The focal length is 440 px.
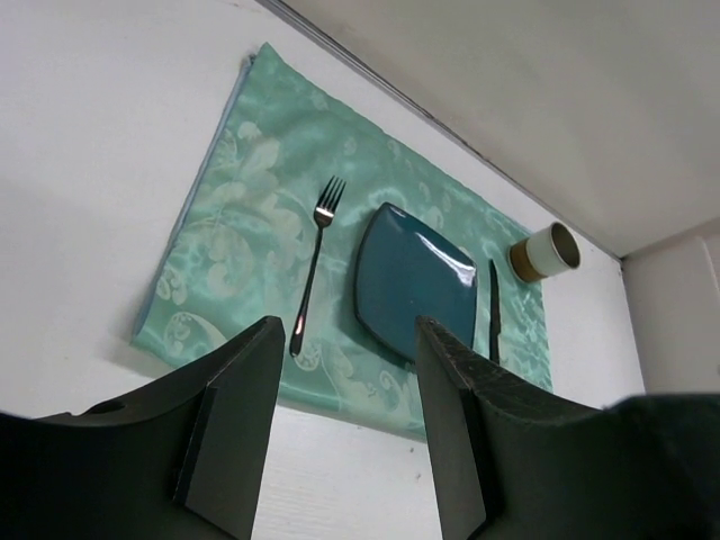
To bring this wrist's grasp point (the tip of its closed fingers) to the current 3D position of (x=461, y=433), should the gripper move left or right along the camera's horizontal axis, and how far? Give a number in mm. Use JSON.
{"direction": "right", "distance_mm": 24}

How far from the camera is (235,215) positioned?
1.386 feet

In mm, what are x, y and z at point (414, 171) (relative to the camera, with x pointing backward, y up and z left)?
(-599, 143, -70)

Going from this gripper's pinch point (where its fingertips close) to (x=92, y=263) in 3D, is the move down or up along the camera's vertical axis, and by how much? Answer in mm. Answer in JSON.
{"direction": "up", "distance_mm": 26}

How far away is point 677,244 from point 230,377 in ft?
3.59

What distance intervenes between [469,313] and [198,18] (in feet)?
1.54

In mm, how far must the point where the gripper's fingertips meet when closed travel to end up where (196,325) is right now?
246

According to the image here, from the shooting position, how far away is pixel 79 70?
0.38 meters

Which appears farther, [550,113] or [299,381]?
[550,113]

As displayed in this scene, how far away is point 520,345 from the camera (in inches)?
24.41

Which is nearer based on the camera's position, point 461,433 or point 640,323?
point 461,433

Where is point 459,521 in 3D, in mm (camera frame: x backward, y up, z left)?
(-85, -48, -19)

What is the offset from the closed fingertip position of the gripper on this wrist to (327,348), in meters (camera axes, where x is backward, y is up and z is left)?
(-0.288, -0.055, 0.029)

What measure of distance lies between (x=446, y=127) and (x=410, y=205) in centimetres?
23.2

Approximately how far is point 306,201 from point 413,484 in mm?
317

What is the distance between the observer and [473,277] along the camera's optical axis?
1.932 feet

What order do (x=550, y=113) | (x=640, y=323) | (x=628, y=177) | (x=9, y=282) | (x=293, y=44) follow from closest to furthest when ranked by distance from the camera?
1. (x=9, y=282)
2. (x=293, y=44)
3. (x=550, y=113)
4. (x=628, y=177)
5. (x=640, y=323)

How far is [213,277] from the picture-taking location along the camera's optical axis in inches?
15.30

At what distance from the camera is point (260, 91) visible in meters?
0.49

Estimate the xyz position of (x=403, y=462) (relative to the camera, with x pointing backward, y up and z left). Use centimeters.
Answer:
(-45.3, -19.3, -4.2)

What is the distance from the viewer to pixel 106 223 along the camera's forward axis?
35.6 cm

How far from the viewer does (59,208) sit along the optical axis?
339mm

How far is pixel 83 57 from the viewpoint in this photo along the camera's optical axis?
39.1cm

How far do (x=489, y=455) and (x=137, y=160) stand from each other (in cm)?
41.3

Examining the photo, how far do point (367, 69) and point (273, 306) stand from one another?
0.41 m

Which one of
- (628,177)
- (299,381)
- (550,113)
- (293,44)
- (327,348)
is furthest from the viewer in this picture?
(628,177)

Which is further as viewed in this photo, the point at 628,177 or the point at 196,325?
the point at 628,177
